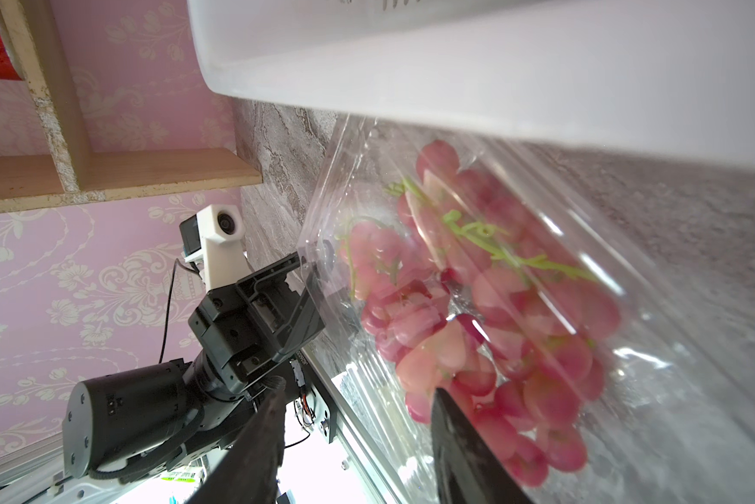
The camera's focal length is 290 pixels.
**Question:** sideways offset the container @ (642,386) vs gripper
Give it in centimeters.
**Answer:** Around 11.4 centimeters right.

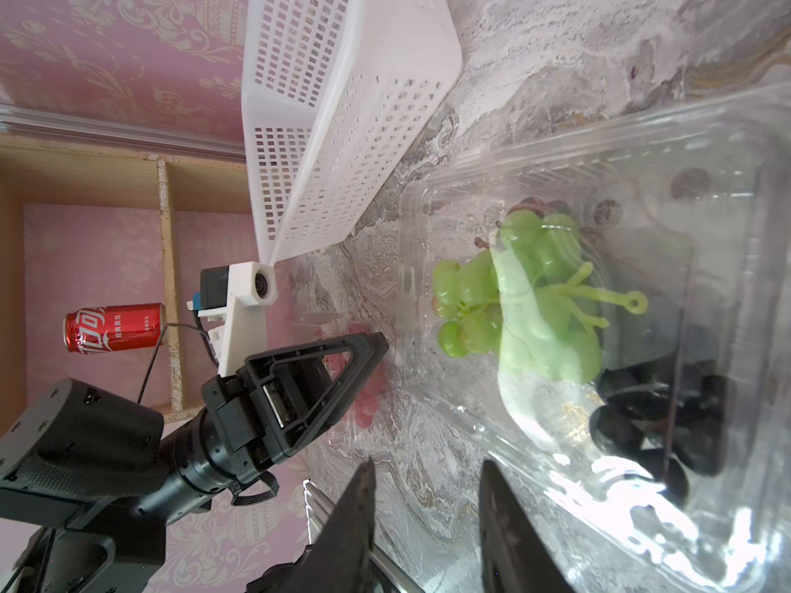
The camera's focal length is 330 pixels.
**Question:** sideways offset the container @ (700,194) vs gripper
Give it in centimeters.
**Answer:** Around 11.5 centimeters right.

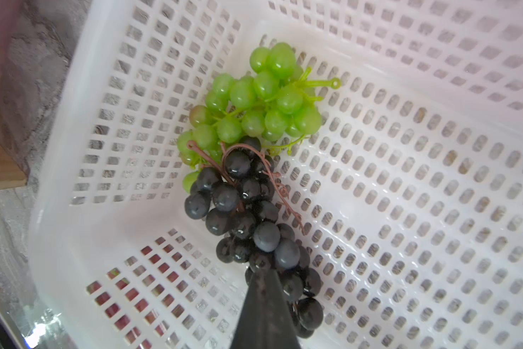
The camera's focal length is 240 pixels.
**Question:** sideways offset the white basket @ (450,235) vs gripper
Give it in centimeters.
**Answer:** Around 12.8 centimeters right.

